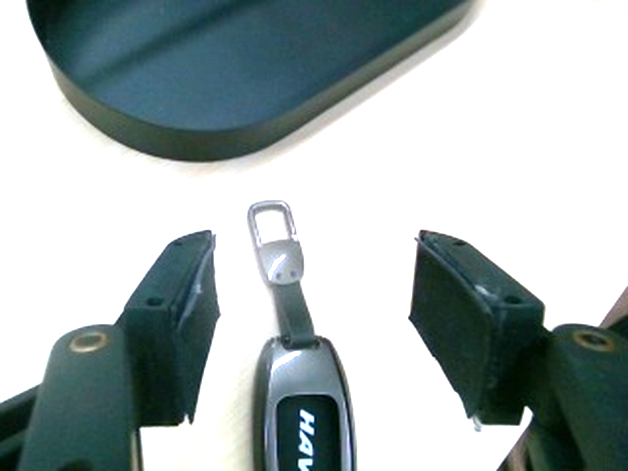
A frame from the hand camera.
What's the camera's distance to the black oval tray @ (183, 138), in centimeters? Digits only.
18.2
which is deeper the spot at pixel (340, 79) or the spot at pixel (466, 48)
spot at pixel (466, 48)
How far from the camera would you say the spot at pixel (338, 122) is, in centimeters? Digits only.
23.4
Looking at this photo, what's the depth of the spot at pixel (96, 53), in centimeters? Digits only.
20.7
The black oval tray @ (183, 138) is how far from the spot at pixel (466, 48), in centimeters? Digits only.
19.8
